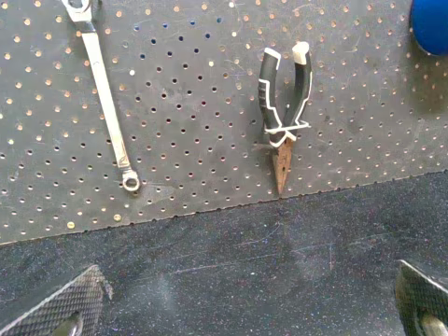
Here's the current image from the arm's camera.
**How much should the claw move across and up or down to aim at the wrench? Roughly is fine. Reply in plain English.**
6 inches left and 3 inches up in the tool frame.

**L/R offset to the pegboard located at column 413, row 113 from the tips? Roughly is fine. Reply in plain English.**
Looks like 7 inches right.

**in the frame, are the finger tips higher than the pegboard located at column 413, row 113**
No.

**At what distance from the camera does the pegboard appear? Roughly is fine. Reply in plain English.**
The camera is 14 inches from the pegboard.

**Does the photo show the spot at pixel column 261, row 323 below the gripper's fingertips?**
Yes.

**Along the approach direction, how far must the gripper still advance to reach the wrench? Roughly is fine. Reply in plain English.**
It's 8 inches.

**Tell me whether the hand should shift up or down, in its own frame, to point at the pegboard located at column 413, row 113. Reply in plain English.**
For pointing at the pegboard located at column 413, row 113, the required vertical shift in the gripper frame is down.

